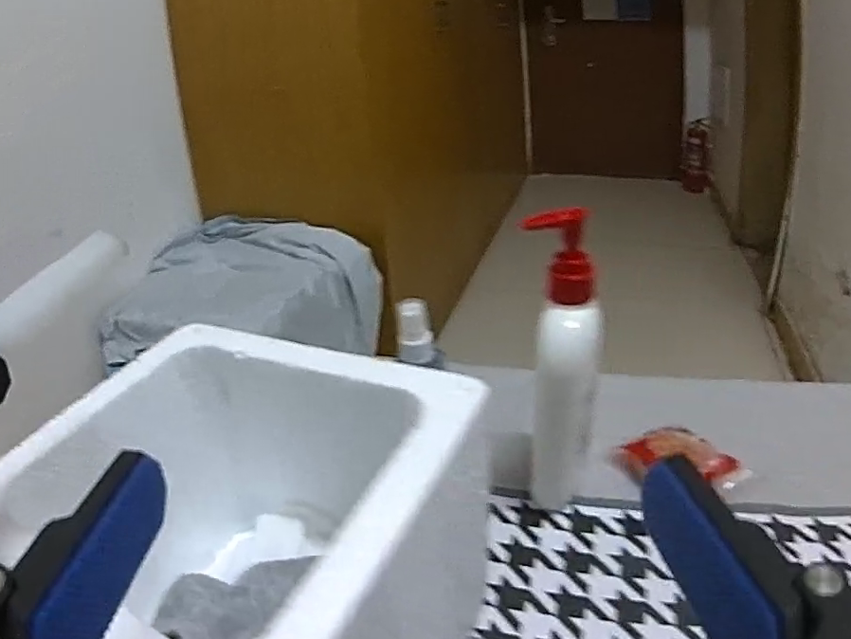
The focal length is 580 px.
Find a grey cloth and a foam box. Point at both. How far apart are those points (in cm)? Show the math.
Grey cloth: at (266, 276), depth ≈ 133.8 cm
Foam box: at (361, 447), depth ≈ 26.8 cm
Gap across the image ≈ 31.8 cm
Depth gap = 133.8 - 26.8 = 107.0 cm
Straight-line distance = sqrt(gap across the image^2 + depth gap^2) = sqrt(31.8^2 + 107.0^2) = 111.6 cm
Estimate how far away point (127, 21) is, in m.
1.27
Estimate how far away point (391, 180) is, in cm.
153.8
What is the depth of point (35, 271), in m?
1.11
